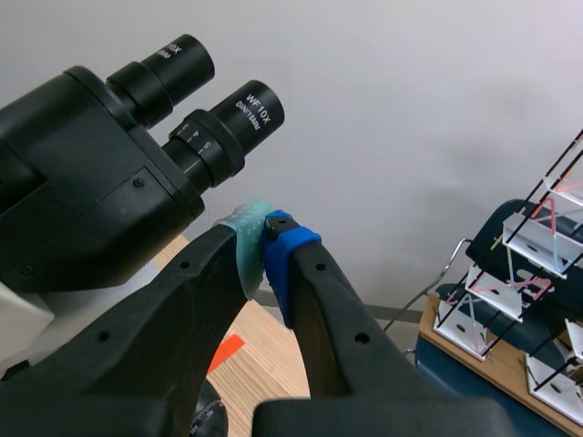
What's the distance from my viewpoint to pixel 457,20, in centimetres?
94
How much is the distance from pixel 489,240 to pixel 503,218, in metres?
0.08
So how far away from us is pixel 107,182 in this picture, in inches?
5
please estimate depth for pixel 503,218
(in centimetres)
105
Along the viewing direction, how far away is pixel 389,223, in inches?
53
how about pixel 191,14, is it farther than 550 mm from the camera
Yep
